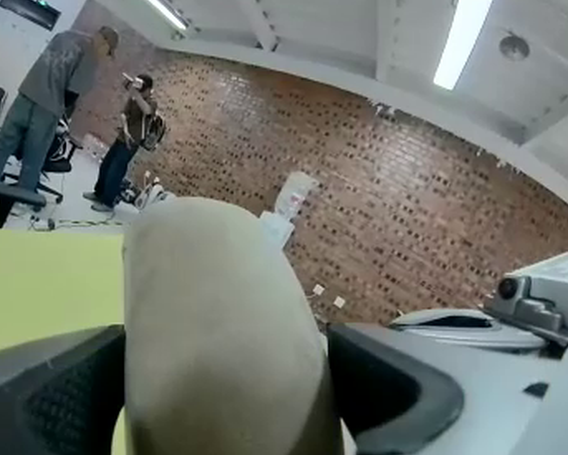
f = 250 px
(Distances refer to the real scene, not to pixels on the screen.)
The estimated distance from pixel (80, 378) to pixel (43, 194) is 2.77 metres.
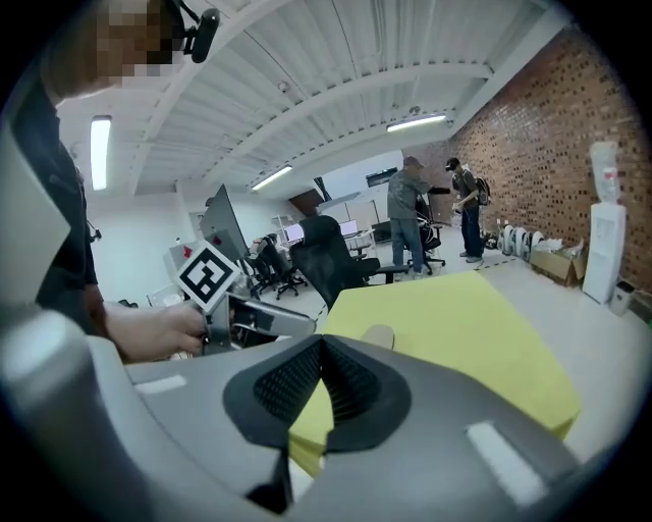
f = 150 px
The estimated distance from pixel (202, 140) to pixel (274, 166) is 2.12 metres.
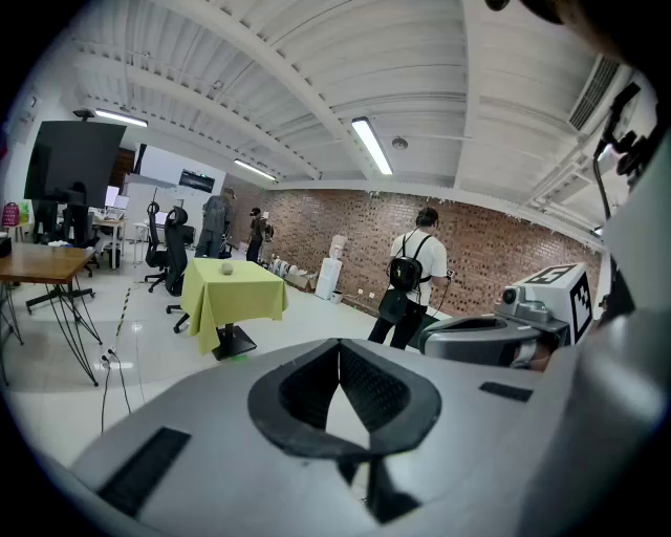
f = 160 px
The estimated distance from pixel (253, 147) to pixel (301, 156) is 1.21 metres.
